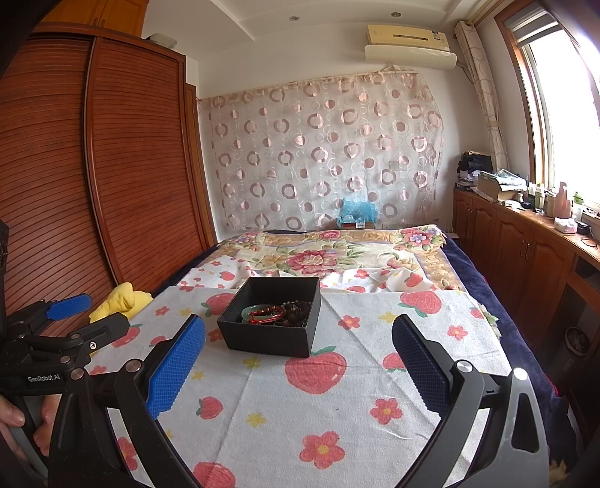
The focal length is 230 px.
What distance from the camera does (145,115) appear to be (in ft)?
2.743

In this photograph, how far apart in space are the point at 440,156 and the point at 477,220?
2.250 ft

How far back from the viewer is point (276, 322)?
346 mm

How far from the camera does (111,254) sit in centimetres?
73.7

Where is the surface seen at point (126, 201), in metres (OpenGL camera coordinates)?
(-0.784, 0.233, -0.816)

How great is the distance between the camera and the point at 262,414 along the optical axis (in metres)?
0.214

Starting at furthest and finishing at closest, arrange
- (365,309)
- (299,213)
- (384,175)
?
(299,213)
(384,175)
(365,309)

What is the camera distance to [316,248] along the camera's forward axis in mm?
1365

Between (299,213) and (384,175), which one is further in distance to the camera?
(299,213)

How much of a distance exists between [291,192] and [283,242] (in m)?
0.849

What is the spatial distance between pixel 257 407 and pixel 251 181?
2.206 m

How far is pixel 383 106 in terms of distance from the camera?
1.667m

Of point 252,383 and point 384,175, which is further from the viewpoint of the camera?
point 384,175

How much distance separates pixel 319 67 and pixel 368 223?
157.6 cm

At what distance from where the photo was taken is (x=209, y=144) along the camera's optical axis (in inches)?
82.79

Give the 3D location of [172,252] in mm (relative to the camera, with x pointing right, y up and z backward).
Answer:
(-702, 6, -1148)

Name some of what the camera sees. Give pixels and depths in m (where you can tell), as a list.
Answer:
- black open box [262,337]: 0.290 m
- strawberry-print cloth [337,405]: 0.217 m
- pale green bangle [249,311]
- yellow plush toy [119,300]: 0.553 m
- wooden wardrobe [74,187]

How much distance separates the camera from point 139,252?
90.7 cm
